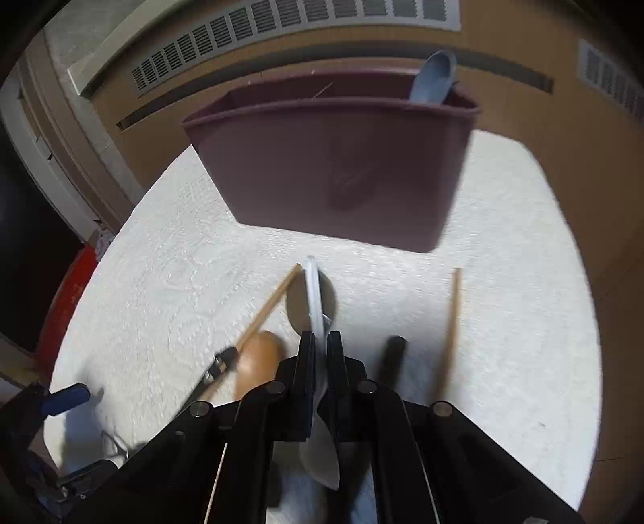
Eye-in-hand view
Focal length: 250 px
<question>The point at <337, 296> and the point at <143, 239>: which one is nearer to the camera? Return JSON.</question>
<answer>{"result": "point at <337, 296>"}</answer>
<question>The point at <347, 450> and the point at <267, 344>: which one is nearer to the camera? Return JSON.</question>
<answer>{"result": "point at <347, 450>"}</answer>
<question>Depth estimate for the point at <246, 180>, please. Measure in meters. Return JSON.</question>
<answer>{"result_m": 0.161}</answer>
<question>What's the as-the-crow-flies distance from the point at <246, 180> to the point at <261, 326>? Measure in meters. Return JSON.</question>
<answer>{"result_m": 0.100}</answer>
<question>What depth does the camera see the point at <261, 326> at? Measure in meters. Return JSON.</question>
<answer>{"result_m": 0.155}</answer>
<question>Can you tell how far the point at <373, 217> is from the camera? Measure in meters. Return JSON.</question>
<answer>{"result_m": 0.153}</answer>
